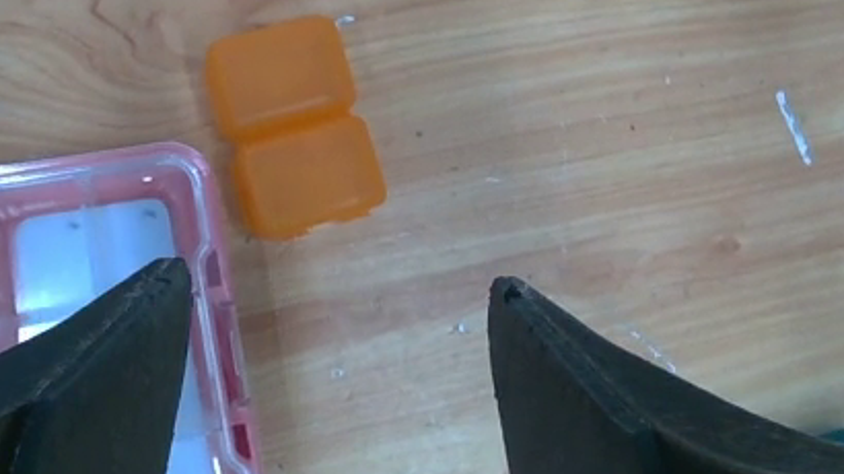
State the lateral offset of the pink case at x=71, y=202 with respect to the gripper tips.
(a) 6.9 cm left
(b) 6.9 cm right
a
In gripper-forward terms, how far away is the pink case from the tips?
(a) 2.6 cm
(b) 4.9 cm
b
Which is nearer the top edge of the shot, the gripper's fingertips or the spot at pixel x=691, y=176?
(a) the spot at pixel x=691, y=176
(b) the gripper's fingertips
a
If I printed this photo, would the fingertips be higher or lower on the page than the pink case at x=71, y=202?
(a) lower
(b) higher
a
